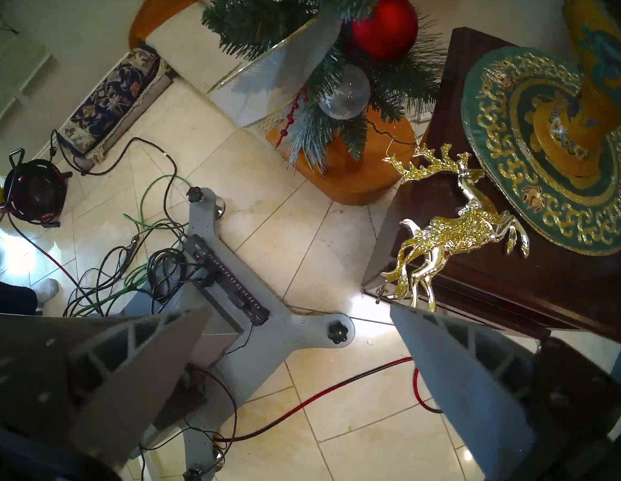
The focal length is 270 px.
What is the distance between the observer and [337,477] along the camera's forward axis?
75.6 cm

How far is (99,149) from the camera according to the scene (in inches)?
44.87

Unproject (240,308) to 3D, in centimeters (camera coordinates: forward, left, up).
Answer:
(76.3, 20.3, -20.2)

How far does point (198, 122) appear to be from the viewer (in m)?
1.154

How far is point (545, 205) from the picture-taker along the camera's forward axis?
216mm

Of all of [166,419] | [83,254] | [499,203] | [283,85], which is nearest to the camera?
[499,203]

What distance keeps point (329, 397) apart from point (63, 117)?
1.831 meters

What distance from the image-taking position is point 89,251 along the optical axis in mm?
1074

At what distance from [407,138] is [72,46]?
1.565 m

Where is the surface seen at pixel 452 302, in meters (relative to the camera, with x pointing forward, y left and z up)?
(0.387, -0.214, -0.094)

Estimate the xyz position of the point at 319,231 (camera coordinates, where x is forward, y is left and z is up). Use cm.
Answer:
(95.4, -3.5, 3.4)

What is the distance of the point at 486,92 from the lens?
247 millimetres

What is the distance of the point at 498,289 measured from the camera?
213 mm

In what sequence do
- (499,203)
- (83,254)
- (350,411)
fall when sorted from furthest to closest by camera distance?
(83,254) > (350,411) > (499,203)

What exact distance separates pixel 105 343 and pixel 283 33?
1.002ft

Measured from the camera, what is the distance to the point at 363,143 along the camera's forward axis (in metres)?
0.440

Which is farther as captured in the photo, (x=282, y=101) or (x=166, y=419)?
(x=166, y=419)

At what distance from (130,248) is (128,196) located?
0.263m

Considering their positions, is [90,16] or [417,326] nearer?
[417,326]

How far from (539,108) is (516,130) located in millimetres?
50

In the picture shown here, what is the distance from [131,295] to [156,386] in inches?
42.24

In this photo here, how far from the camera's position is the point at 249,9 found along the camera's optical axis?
233mm
